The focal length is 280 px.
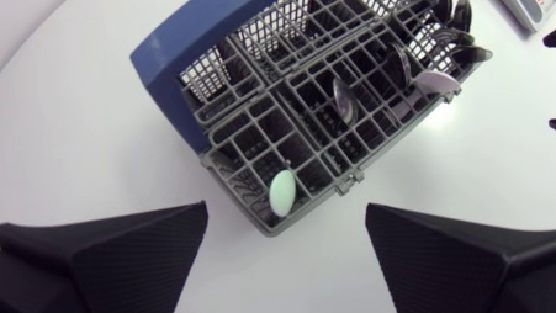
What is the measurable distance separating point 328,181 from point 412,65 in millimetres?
102

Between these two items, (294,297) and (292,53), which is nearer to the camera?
(292,53)

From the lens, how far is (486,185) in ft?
0.891

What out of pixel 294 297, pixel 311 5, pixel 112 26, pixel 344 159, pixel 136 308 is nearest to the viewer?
pixel 136 308

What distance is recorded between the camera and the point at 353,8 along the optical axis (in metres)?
0.181

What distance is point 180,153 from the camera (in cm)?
28.5

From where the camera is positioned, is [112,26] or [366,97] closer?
[366,97]

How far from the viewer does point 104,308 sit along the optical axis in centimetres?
4.7

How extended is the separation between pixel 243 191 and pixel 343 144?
0.215ft

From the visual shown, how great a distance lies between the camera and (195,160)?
0.284 m

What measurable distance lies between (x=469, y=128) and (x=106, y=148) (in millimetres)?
438

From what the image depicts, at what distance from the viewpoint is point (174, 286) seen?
0.083m

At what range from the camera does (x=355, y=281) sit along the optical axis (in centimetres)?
26.1

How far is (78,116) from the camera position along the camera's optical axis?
0.295 metres

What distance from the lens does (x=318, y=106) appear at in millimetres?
166

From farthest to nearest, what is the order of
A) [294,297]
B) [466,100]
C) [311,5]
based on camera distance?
[466,100] → [294,297] → [311,5]

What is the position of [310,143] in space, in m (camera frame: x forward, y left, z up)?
(0.164, -0.019, 0.008)

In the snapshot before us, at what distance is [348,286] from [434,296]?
0.223 metres

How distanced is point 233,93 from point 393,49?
99mm

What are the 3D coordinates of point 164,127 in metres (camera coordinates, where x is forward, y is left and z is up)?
(0.290, 0.125, 0.031)

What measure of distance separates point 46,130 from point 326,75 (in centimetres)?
38.1

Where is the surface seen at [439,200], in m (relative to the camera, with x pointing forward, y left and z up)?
(0.271, -0.179, -0.051)

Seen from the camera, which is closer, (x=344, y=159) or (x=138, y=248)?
(x=138, y=248)
